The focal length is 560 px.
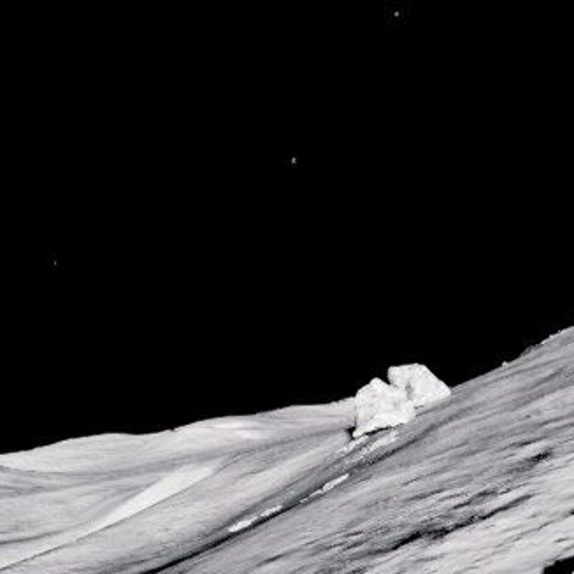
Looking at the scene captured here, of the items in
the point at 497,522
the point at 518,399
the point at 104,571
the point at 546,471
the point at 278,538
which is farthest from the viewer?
the point at 104,571

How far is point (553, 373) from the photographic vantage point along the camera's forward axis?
5382 cm

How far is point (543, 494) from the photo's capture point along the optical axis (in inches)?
808

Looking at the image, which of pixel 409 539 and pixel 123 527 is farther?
pixel 123 527

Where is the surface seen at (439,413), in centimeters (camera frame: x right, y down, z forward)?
(1557, 1334, 5756)

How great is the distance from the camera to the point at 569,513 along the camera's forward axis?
714 inches

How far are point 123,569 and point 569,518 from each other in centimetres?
4340

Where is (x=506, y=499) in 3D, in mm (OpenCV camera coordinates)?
(8350, 8253, 21369)

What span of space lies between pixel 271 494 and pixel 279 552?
3338 centimetres

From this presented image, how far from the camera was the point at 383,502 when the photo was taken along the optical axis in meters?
27.0

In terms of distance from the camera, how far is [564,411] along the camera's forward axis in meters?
32.5

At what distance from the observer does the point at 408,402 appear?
62.6 m

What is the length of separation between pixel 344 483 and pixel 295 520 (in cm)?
596

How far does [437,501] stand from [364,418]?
38.9 metres

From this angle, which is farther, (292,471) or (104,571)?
(292,471)

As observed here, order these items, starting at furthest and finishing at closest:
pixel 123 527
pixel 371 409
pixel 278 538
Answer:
pixel 123 527
pixel 371 409
pixel 278 538

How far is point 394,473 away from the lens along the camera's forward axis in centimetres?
3190

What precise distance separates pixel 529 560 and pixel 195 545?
124 ft

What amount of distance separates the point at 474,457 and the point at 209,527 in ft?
115

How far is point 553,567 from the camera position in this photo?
15037mm

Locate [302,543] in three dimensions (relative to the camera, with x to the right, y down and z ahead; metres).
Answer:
(0.70, 12.07, 25.60)

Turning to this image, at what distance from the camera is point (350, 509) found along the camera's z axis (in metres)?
28.0
